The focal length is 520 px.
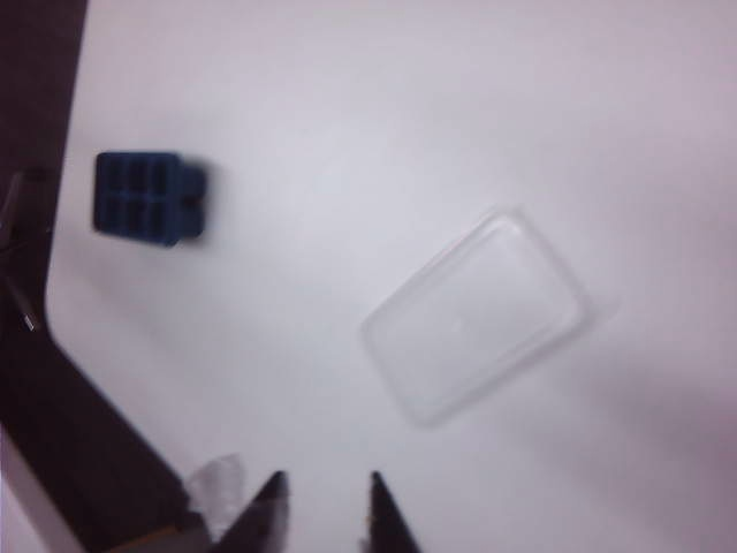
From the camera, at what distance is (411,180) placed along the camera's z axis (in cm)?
27.8

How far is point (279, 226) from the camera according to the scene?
1.112ft

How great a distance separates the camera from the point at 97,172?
16.03 inches

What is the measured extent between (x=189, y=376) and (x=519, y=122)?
29.8cm

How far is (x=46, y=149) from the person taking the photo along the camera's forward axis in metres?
2.140

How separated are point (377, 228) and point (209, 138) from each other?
169 mm

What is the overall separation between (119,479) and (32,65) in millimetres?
1760

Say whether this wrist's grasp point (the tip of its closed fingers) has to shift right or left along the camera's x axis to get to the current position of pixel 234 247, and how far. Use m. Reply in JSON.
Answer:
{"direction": "left", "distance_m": 0.090}

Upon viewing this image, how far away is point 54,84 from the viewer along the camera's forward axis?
2103 mm

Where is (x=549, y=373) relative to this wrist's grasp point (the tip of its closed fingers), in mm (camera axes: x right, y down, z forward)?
(87, 7, 139)

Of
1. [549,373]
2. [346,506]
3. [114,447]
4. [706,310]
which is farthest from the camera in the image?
[114,447]

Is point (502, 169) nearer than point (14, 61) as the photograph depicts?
Yes

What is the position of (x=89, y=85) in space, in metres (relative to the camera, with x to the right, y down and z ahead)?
(-0.268, -0.177, 0.493)

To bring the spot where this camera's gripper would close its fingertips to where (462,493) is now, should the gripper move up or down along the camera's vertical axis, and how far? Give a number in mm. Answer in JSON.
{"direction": "down", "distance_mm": 72}

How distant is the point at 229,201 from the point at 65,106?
2092 millimetres

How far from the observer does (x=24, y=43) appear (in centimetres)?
229.9

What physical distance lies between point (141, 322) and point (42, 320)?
6.543 feet

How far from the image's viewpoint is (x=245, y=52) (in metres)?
0.359

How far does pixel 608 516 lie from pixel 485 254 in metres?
0.124

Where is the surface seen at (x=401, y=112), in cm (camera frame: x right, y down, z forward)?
(1.4, -8.8, 28.3)

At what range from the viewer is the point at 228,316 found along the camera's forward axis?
1.217 ft

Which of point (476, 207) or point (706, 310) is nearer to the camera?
point (706, 310)

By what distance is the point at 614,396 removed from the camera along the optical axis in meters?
0.219

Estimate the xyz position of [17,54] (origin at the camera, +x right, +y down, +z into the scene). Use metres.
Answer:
(-1.603, -0.988, 2.342)

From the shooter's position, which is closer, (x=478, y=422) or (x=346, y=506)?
(x=478, y=422)

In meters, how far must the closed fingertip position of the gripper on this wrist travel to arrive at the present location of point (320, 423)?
0.231

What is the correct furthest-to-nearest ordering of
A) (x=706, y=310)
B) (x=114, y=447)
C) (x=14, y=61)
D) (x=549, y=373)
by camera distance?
(x=14, y=61) → (x=114, y=447) → (x=549, y=373) → (x=706, y=310)
